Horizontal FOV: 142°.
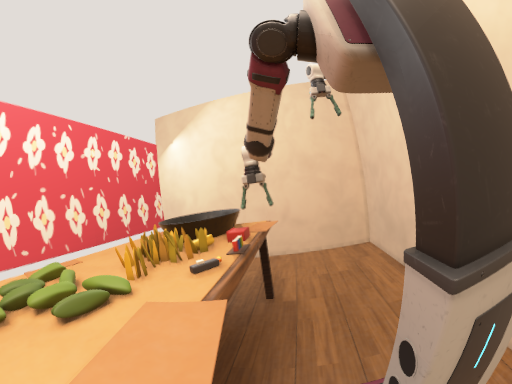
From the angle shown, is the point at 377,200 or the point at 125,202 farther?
the point at 377,200

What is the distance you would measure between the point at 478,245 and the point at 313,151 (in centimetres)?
293.9

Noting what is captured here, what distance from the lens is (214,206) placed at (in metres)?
3.178

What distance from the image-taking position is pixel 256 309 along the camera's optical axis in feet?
5.114

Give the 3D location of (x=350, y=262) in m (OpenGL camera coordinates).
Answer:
(1.125, -0.839, -2.195)

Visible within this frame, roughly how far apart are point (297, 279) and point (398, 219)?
1.262 metres

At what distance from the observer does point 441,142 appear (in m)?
0.128

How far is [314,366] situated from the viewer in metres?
0.808

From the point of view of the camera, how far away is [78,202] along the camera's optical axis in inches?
48.09

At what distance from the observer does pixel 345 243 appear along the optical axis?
2.841 meters

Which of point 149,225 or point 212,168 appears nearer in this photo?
point 149,225

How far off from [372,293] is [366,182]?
5.741ft

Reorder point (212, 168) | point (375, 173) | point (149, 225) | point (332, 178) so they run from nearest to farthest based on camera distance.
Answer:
1. point (149, 225)
2. point (375, 173)
3. point (332, 178)
4. point (212, 168)

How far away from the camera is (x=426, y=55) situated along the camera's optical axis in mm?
115

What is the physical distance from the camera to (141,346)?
252 millimetres

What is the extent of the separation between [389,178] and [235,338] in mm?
2123

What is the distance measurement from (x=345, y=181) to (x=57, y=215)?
331.2cm

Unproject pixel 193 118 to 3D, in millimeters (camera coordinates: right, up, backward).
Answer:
(-1049, 1234, -3225)

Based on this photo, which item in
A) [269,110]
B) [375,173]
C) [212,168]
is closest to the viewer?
[269,110]

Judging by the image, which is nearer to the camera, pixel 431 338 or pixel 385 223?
pixel 431 338

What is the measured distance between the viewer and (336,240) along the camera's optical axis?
2.866m

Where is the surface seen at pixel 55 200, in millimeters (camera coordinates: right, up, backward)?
(-1452, -62, -1000)

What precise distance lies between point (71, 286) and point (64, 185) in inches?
46.40
